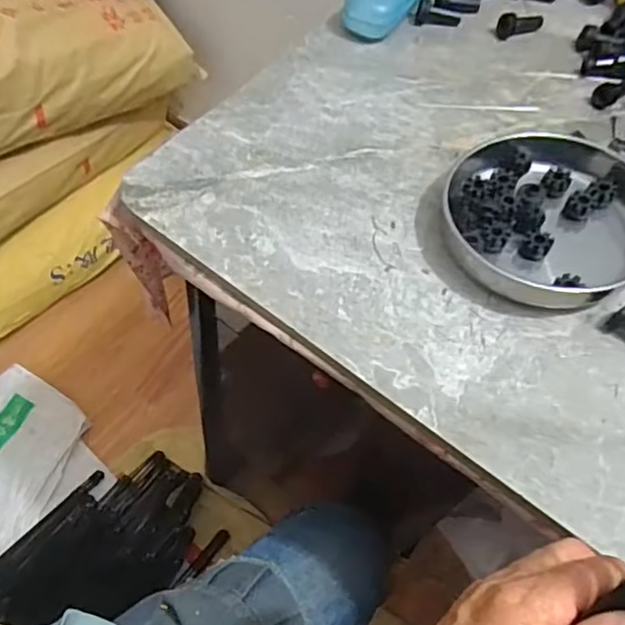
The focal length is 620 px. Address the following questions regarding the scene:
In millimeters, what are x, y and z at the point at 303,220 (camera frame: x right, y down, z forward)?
(-9, -63, 464)

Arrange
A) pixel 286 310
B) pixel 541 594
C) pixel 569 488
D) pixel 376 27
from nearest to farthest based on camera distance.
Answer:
pixel 541 594 < pixel 569 488 < pixel 286 310 < pixel 376 27

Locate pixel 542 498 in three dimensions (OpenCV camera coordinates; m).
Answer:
(0.130, 0.109, 0.365)

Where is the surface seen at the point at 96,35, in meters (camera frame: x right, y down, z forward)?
(-0.382, -0.473, 1.115)

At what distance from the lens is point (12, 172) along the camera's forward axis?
1.11 m

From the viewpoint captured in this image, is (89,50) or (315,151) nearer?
(315,151)

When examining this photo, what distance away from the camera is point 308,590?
51.1cm

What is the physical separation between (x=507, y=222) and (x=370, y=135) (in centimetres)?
13.1

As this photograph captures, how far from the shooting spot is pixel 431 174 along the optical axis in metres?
0.50

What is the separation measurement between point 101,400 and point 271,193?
887mm

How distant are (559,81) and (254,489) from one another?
78.8 cm

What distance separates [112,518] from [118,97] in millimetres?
774

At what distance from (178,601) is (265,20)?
1202 mm

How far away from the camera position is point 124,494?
1.03 m

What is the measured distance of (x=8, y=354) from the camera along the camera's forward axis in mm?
1239

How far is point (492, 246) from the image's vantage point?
0.46 m

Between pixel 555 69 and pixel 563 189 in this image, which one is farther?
pixel 555 69

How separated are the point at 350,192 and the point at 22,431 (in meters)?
0.92

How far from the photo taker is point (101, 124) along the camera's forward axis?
119.8 centimetres

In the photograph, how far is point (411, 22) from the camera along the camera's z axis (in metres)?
0.61

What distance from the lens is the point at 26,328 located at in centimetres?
125.5

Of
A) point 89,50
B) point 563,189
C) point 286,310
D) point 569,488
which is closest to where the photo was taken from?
point 569,488

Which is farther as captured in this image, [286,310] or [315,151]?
[315,151]
